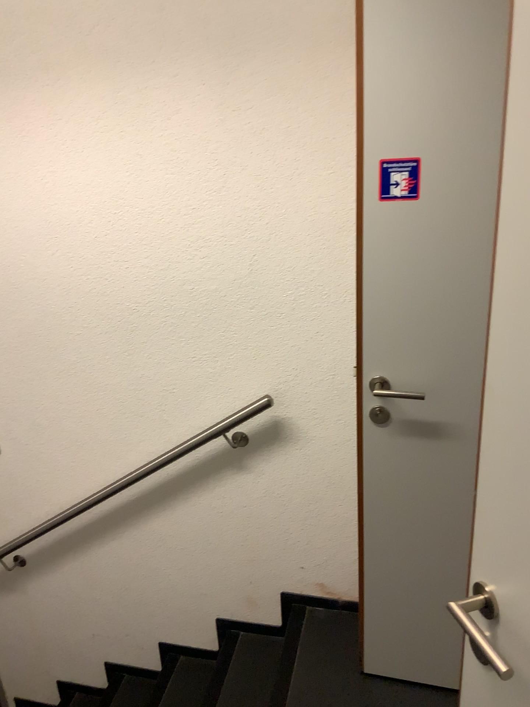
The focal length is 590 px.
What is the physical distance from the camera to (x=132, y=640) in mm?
2459

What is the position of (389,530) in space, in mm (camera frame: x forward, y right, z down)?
(1658, 354, 521)

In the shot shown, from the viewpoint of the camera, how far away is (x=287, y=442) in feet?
6.42

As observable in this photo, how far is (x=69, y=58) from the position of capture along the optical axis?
1675mm

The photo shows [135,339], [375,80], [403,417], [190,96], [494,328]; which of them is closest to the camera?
[494,328]

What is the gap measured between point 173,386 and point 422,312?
0.91 metres

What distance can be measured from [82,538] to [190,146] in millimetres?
1560

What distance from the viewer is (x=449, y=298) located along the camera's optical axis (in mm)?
1395

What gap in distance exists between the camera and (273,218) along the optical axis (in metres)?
1.71

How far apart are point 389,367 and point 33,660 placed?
7.39ft

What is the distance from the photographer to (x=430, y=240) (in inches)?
53.4

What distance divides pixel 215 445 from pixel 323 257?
751mm

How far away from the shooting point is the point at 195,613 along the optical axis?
7.62 ft

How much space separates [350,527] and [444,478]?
0.47 metres

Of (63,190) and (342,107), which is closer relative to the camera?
(342,107)

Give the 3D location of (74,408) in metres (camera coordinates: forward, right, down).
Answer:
(2.11, -0.68, 0.23)

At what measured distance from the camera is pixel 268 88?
1581 millimetres

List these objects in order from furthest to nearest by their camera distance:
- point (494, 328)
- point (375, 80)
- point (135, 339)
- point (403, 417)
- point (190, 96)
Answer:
point (135, 339), point (190, 96), point (403, 417), point (375, 80), point (494, 328)

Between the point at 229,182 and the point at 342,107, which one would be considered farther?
the point at 229,182

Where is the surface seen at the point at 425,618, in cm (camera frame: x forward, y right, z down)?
(174, 48, 81)

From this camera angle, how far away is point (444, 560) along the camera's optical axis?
1647 mm

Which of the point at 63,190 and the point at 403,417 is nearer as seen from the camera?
the point at 403,417

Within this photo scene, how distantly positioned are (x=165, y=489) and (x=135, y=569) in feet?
1.38
